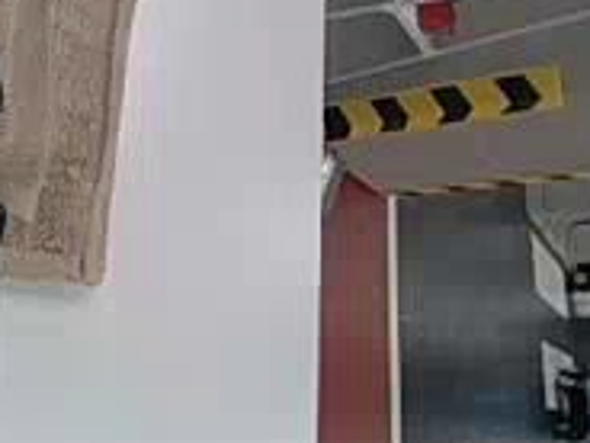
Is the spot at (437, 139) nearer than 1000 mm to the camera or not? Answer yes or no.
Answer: no
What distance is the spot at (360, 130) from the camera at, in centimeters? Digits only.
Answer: 222.5
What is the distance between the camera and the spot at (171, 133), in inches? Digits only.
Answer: 11.3
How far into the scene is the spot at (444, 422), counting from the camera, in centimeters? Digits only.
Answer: 345.8
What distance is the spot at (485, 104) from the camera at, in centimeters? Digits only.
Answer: 204.4
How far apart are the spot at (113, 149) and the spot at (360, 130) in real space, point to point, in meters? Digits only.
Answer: 2.017
